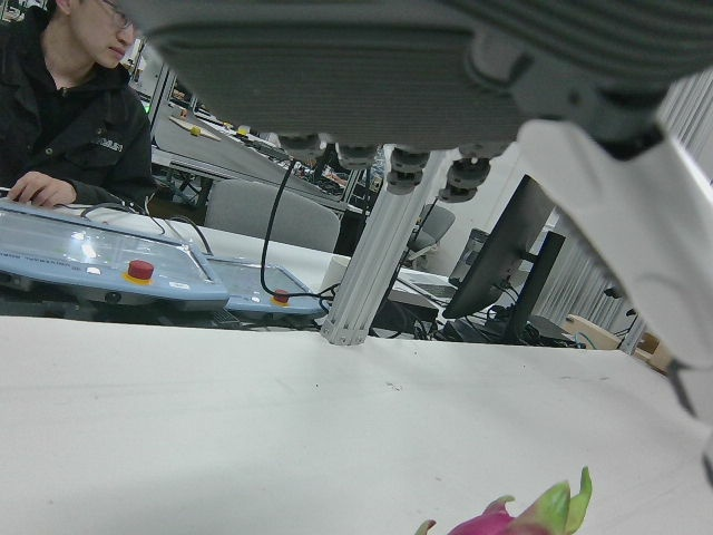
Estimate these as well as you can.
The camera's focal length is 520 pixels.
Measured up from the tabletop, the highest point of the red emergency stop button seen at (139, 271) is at 29 millimeters.
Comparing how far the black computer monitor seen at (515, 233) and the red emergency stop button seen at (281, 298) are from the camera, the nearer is the red emergency stop button.
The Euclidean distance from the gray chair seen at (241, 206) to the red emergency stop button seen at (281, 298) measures 633 millimeters.
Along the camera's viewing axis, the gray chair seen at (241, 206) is 1472 millimeters out.
